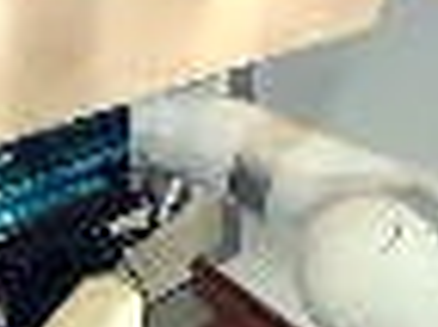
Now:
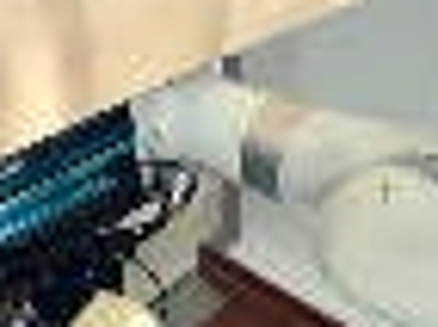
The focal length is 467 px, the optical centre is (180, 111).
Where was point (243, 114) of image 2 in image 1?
[239, 129]
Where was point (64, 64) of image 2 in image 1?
[64, 64]
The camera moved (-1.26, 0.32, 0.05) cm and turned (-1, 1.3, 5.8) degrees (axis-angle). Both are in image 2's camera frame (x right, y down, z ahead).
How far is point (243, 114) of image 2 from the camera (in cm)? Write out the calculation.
Same point in image 1: (239, 129)
Lens distortion: small
Corrected for the turn = (239, 129) rotated by (1, -1.3, -5.8) degrees = (229, 115)
Parallax in x = 229 − 243 = -14 px
Pixels from centre = 229 − 180 = 49 px
Depth = (focal length × move right − pixels from centre × move ahead) / parallax = (467 × (-1.26) − 49 × 0.05) / (-14) = (-588.42 − 2.45) / (-14) = -590.87 / (-14) = 42.2 cm
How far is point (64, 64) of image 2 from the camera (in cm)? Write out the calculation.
Same point in image 1: (64, 64)
Lens distortion: small
Corrected for the turn = (64, 64) rotated by (1, -1.3, -5.8) degrees = (48, 68)
Parallax in x = 48 − 64 = -16 px
Pixels from centre = 48 − 180 = -132 px
Depth = (focal length × move right − pixels from centre × move ahead) / parallax = (467 × (-1.26) − (-132) × 0.05) / (-16) = (-588.42 − (-6.6)) / (-16) = -581.82 / (-16) = 36.4 cm
